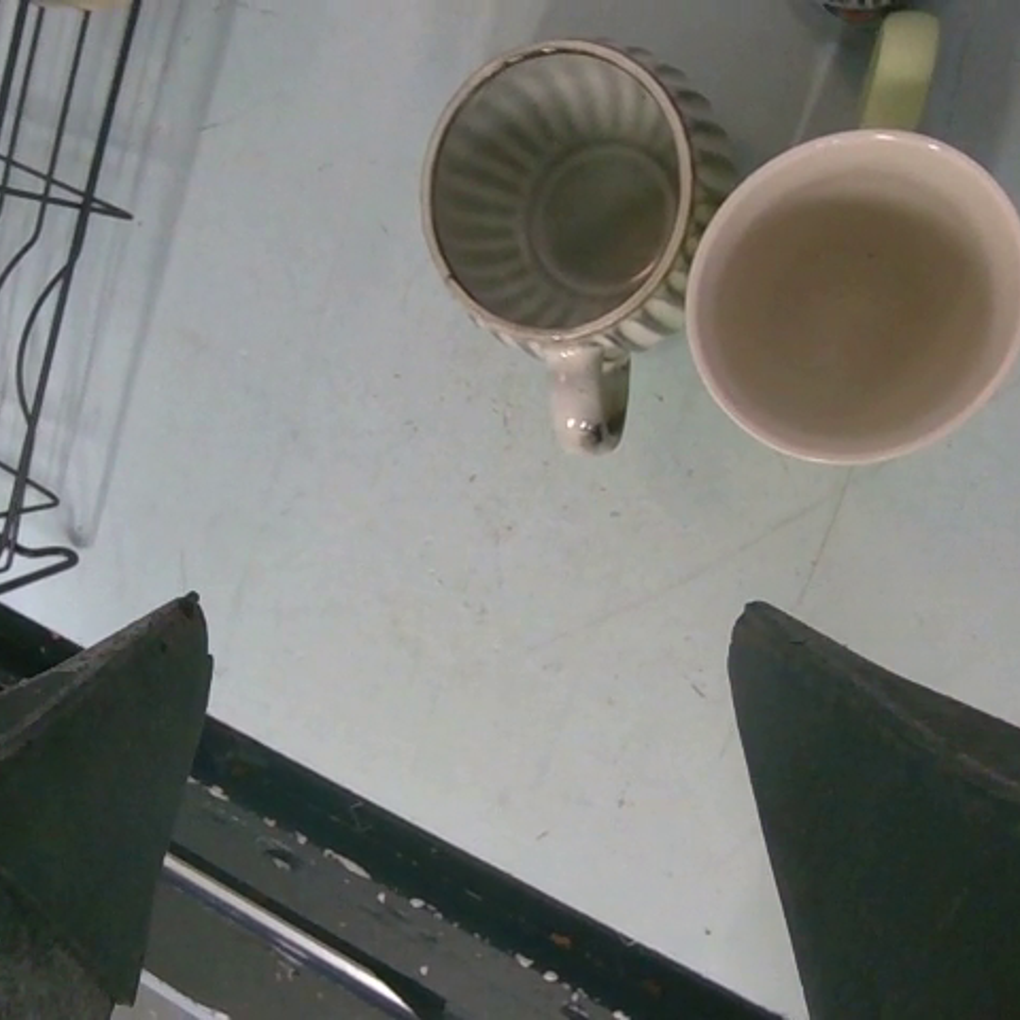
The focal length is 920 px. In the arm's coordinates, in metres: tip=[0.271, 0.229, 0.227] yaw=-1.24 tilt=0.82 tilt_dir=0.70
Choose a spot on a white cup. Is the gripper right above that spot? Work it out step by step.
White cup: pixel (861, 277)
Going straight down, the gripper lands at: (674, 480)
Offset right in the picture ≈ 0.062 m
Offset up in the picture ≈ 0.072 m
Picture right, in the arm's axes = (cos(yaw), sin(yaw)) = (cos(-1.24), sin(-1.24)) = (0.325, -0.946)
Picture up, in the arm's axes = (-sin(yaw), cos(yaw)) = (0.946, 0.325)
Move = offset right × picture right + offset up × picture up = 0.062 × (0.325, -0.946) + 0.072 × (0.946, 0.325) = (0.088, -0.035) m
Target = tip + move = (0.271, 0.229) + (0.088, -0.035) = (0.359, 0.194) m
Length of the move = √(0.088² + (-0.035)²) = 0.095 m
Lined up (within 0.02 m)? 0.095 ≥ 0.02, so no
